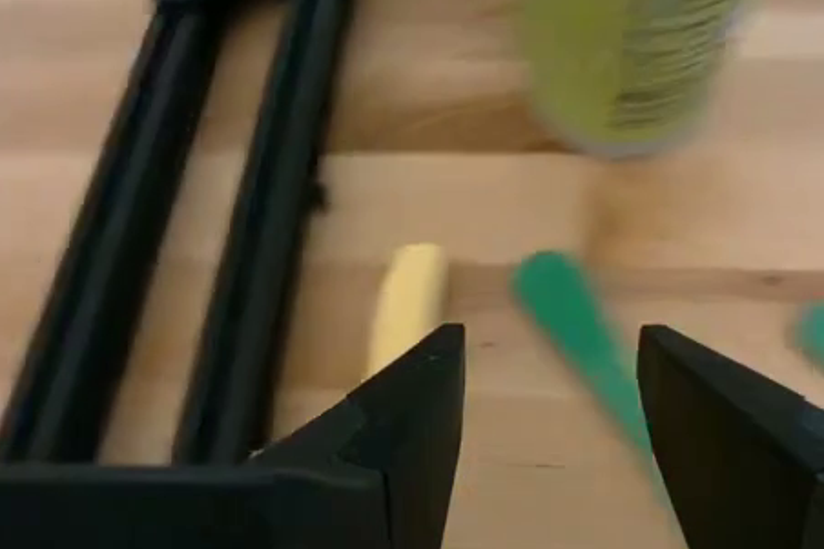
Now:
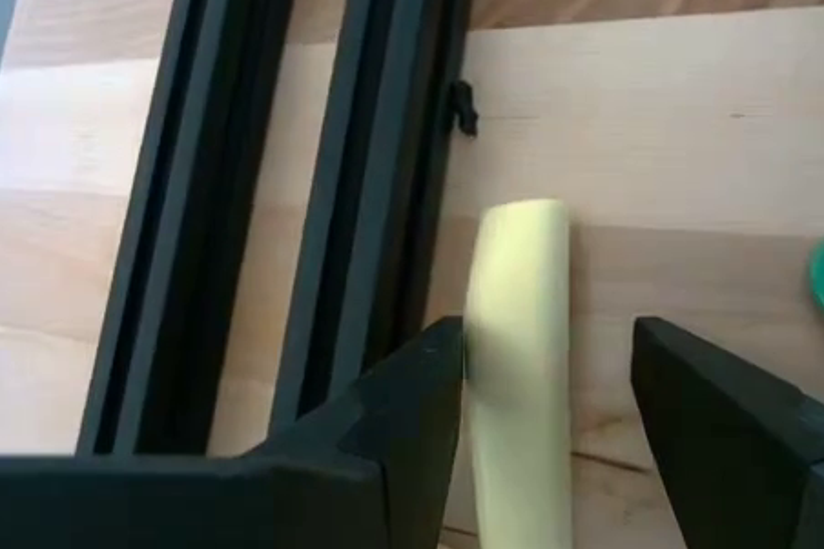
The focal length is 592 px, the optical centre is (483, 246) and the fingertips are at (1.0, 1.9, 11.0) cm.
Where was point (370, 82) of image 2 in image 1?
[267, 176]
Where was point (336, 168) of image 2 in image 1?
[243, 226]
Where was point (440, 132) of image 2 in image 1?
[305, 211]
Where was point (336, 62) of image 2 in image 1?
[248, 155]
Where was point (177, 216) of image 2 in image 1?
[110, 257]
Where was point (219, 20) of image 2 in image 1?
[155, 129]
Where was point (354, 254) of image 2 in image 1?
[253, 280]
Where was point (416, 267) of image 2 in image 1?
[289, 293]
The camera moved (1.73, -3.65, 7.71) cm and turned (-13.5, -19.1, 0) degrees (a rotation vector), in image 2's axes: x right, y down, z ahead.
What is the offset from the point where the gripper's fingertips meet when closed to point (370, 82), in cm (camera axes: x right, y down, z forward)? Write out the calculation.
Same point in image 1: (267, 176)
Lens distortion: small
Without the rotation = (267, 176) rotated by (13.5, 19.1, 0) degrees = (468, 36)
Shift in x = 468 - 370 = 98 px
Pixels from centre = 468 - 483 = -15 px
Depth = (focal length * move right - pixels from centre * move ahead) / shift = (592 * 1.73 - (-15) * 7.71) / 98 = (1024.16 - (-115.65)) / 98 = 1139.81 / 98 = 11.6 cm
Right of the camera = (x - centre x) * depth / focal length = (370 - 483) * 11.6 / 592 = -2.2 cm
Down from the camera = (y - centre y) * depth / focal length = (82 - 246) * 11.6 / 592 = -3.2 cm
Offset = (right, down, depth) - fingertips = (-2.2, -3.2, 11.6) - (1.0, 1.9, 11.0) = (-3.2, -5.1, 0.6) cm
Between the fingers? no
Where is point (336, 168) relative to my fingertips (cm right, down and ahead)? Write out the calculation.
Same point in image 1: (243, 226)
Lens distortion: small
Without the rotation = (243, 226) rotated by (13.5, 19.1, 0) degrees = (449, 88)
Shift in x = 449 - 336 = 113 px
Pixels from centre = 449 - 483 = -34 px
Depth = (focal length * move right - pixels from centre * move ahead) / shift = (592 * 1.73 - (-34) * 7.71) / 113 = (1024.16 - (-262.14)) / 113 = 1286.3 / 113 = 11.4 cm
Right of the camera = (x - centre x) * depth / focal length = (336 - 483) * 11.4 / 592 = -2.8 cm
Down from the camera = (y - centre y) * depth / focal length = (168 - 246) * 11.4 / 592 = -1.5 cm
Offset = (right, down, depth) - fingertips = (-2.8, -1.5, 11.4) - (1.0, 1.9, 11.0) = (-3.8, -3.4, 0.4) cm
Between the fingers? no
